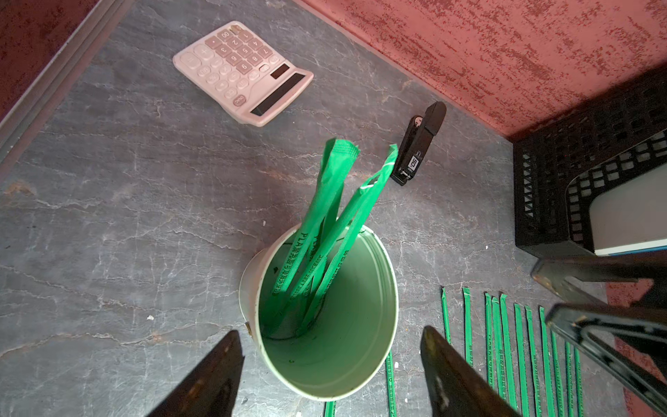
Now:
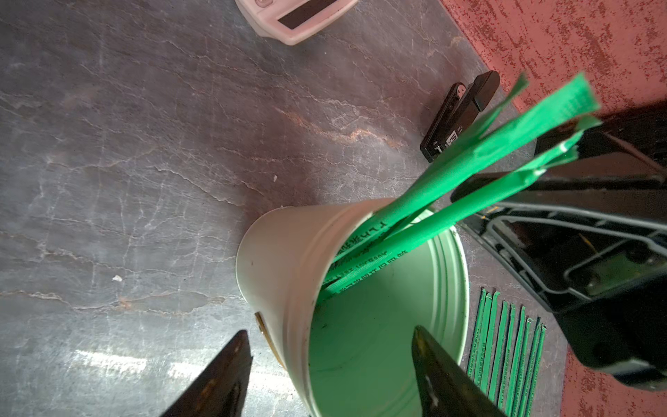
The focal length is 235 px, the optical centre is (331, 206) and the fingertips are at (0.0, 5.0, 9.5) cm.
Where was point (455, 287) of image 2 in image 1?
[388, 278]
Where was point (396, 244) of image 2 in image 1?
[323, 248]
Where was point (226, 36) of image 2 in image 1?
[217, 129]
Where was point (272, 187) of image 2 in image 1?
[262, 230]
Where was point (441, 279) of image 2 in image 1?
[380, 274]
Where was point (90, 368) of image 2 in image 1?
[134, 391]
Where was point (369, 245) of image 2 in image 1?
[311, 254]
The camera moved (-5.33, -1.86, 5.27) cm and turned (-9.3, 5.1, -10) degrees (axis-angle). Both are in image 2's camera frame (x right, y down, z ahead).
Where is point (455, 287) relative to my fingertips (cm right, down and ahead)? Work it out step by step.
Match in image 1: (388, 278)
Lens distortion: small
With the camera's turn undone = (388, 278) rotated by (9.3, -5.1, 10) degrees = (355, 244)
Disparity in x = 355 - 455 = -100 px
Pixels from centre = 355 - 331 = 24 px
Depth = (focal length * move right - pixels from centre * move ahead) / disparity = (235 * (-5.33) - 24 * 5.27) / (-100) = (-1252.55 - 126.48) / (-100) = -1379.03 / (-100) = 13.8 cm
Right of the camera ≈ 7.3 cm
Down from the camera ≈ 4.4 cm
From the fingertips = (right, down, depth) - fingertips = (7.3, 4.4, 13.8) - (0.0, 5.0, 9.5) = (7.3, -0.6, 4.3) cm
Between the fingers? no
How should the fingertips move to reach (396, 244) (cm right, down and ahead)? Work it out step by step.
Match in image 1: (323, 248)
Lens distortion: small
With the camera's turn undone = (323, 248) rotated by (9.3, -5.1, 10) degrees = (298, 206)
Disparity in x = 298 - 396 = -98 px
Pixels from centre = 298 - 331 = -33 px
Depth = (focal length * move right - pixels from centre * move ahead) / disparity = (235 * (-5.33) - (-33) * 5.27) / (-98) = (-1252.55 - (-173.91)) / (-98) = -1078.64 / (-98) = 11.0 cm
Right of the camera = (x - centre x) * depth / focal length = (396 - 331) * 11.0 / 235 = 3.0 cm
Down from the camera = (y - centre y) * depth / focal length = (244 - 206) * 11.0 / 235 = 1.8 cm
From the fingertips = (right, down, depth) - fingertips = (3.0, 1.8, 11.0) - (0.0, 5.0, 9.5) = (3.0, -3.2, 1.5) cm
Between the fingers? no
